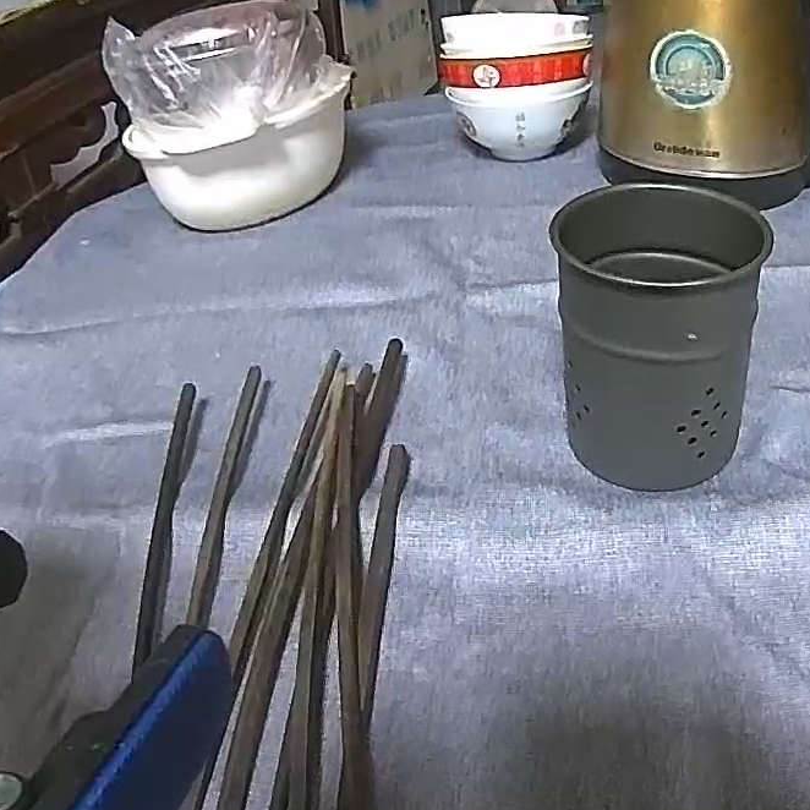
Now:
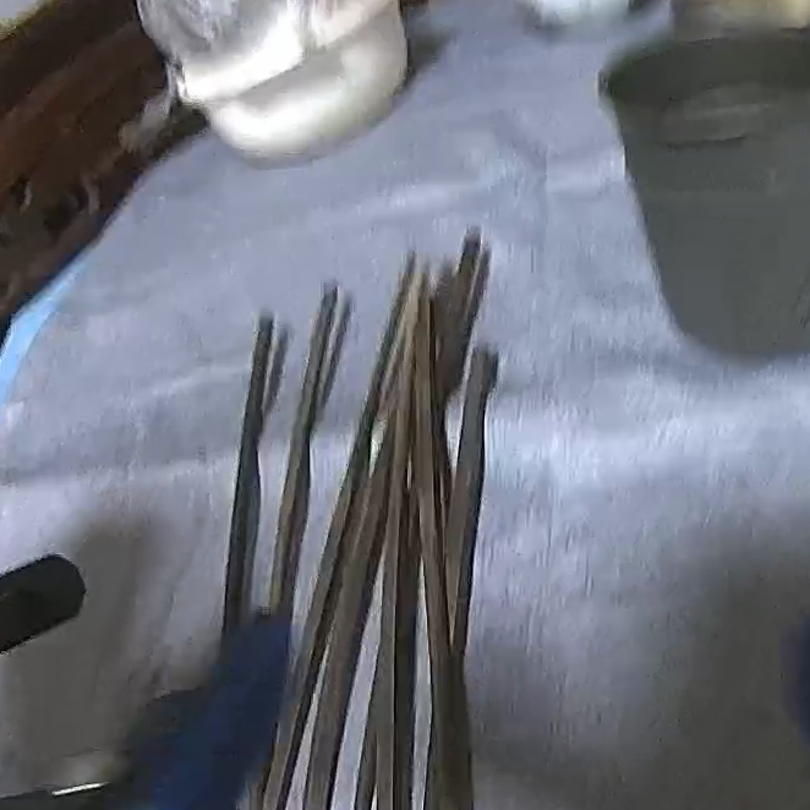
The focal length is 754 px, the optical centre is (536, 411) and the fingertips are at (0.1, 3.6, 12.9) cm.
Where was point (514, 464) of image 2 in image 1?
[421, 559]
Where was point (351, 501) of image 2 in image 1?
[266, 571]
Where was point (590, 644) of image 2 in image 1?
[488, 726]
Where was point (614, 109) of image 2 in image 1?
[558, 254]
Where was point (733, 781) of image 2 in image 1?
out of view
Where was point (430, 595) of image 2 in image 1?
[343, 667]
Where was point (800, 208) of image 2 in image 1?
[708, 362]
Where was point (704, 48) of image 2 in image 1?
[643, 207]
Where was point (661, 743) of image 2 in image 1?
out of view
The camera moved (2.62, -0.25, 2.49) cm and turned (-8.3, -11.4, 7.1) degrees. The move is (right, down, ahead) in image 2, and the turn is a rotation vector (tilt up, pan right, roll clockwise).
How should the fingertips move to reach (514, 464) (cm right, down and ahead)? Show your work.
In image 1: (421, 559)
Lens distortion: small
Without the rotation = (421, 559) rotated by (8.3, 11.4, -7.1) degrees = (584, 451)
Disparity in x = 584 − 514 = 70 px
Pixels from centre = 584 − 536 = 48 px
Depth = (focal length × move right − pixels from centre × move ahead) ÷ disparity = (754 × 2.62 − 48 × 2.49) ÷ 70 = (1975.48 − 119.52) ÷ 70 = 1855.96 ÷ 70 = 26.5 cm
Right of the camera = (x − centre x) × depth ÷ focal length = (514 − 536) × 26.5 ÷ 754 = -0.8 cm
Down from the camera = (y − centre y) × depth ÷ focal length = (464 − 411) × 26.5 ÷ 754 = 1.9 cm
Offset = (right, down, depth) − fingertips = (-0.8, 1.9, 26.5) − (0.1, 3.6, 12.9) = (-0.9, -1.7, 13.6) cm
Between the fingers? no
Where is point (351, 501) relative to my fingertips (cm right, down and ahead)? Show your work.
In image 1: (266, 571)
Lens distortion: too large to triangulate
Depth by eye ≈ 27.1 cm
Right of the camera ≈ -6.8 cm
Down from the camera ≈ 3.3 cm
Offset = (right, down, depth) − fingertips = (-6.8, 3.3, 27.1) − (0.1, 3.6, 12.9) = (-6.9, -0.3, 14.2) cm
Between the fingers? no
